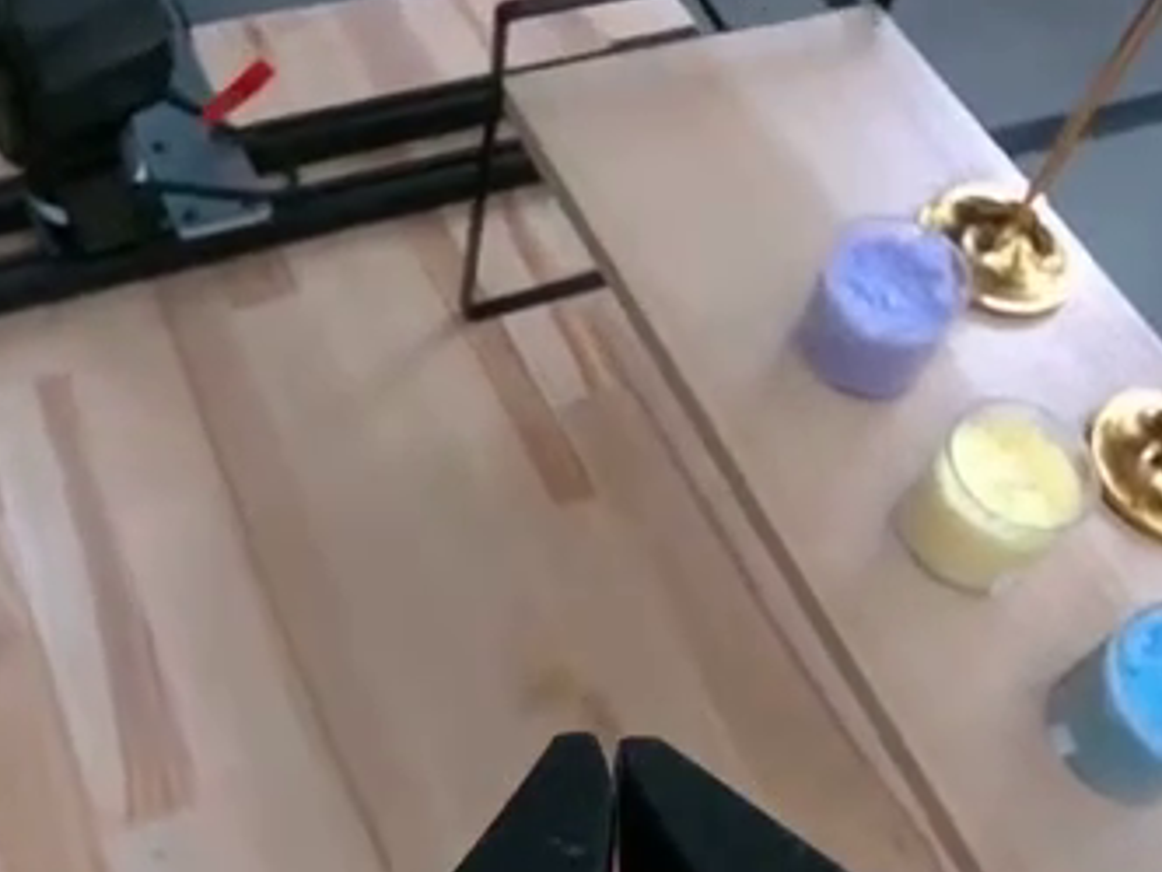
Question: Which direction, right or left, would a camera pan that heads away from the yellow candle?
Answer: Left

Question: Does the yellow candle fall inside the right half of the frame?
Answer: Yes

